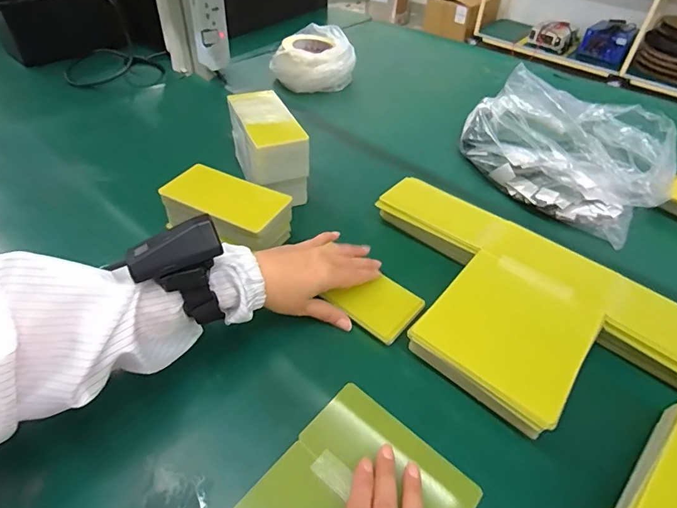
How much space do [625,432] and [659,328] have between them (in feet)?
0.35

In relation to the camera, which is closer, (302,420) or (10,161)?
(302,420)

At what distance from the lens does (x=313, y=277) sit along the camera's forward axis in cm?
41.2

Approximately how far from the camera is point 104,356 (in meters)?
0.32

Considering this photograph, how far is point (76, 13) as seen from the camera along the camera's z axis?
965 millimetres

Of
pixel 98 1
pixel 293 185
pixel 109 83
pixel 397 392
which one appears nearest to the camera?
pixel 397 392

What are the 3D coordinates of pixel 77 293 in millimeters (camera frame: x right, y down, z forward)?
(-187, 28, 315)

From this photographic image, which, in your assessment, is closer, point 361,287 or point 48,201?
point 361,287

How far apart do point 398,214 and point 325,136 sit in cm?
27.2

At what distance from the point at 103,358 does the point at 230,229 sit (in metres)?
0.19

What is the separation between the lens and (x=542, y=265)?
461 mm

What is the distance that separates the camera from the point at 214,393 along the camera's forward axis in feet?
1.29

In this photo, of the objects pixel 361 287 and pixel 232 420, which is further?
pixel 361 287

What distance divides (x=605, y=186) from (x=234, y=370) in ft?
1.77

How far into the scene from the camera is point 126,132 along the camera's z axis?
0.70 m

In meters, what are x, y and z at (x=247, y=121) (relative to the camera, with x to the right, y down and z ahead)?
(-0.116, -0.173, 0.548)

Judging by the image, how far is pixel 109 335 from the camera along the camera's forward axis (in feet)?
1.05

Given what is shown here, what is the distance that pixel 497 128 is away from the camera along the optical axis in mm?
700

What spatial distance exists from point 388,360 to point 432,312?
2.48 inches

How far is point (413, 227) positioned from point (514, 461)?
0.905ft

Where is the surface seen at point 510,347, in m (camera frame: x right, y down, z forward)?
(0.158, 0.086, 0.394)

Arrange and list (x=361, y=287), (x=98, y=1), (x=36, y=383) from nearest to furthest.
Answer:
1. (x=36, y=383)
2. (x=361, y=287)
3. (x=98, y=1)

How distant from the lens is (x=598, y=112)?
0.71 metres
